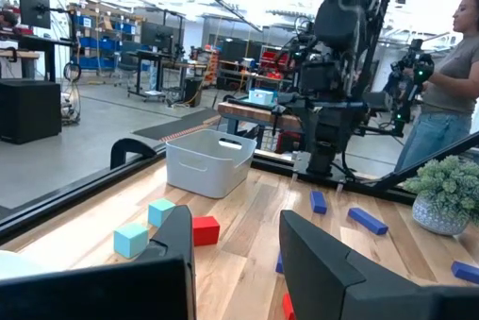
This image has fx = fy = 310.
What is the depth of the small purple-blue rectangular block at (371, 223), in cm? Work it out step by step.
True size ≈ 7.4 cm
Edge pixels: (350, 210), (386, 233)
Size in pixels = √((386 - 350)² + (233 - 210)²) = 43 px
Distance = focal length · true size / size in pixels = 310 · 7.4 / 43 = 53.3 cm
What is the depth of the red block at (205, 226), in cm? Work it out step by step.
True size ≈ 3.9 cm
Edge pixels: (205, 216), (207, 244)
Size in pixels = √((207 - 205)² + (244 - 216)²) = 28 px
Distance = focal length · true size / size in pixels = 310 · 3.9 / 28 = 43.2 cm
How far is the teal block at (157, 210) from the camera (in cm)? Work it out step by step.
True size ≈ 4.2 cm
Edge pixels: (149, 223), (166, 199)
Size in pixels = √((166 - 149)² + (223 - 199)²) = 29 px
Distance = focal length · true size / size in pixels = 310 · 4.2 / 29 = 44.9 cm
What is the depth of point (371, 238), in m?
0.52
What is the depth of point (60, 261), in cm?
34.5
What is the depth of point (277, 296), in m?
0.35
